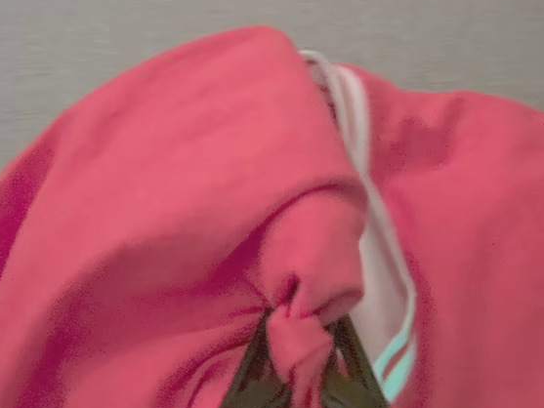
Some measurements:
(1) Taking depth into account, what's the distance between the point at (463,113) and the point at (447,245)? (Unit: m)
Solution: Around 0.076 m
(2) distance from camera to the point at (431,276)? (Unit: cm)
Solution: Around 17.3 cm
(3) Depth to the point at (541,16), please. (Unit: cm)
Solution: Around 29.7 cm
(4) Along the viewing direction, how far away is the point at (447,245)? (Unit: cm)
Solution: Around 18.0 cm
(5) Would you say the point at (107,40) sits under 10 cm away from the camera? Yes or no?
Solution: No
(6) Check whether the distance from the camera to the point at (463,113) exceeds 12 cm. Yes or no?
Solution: Yes
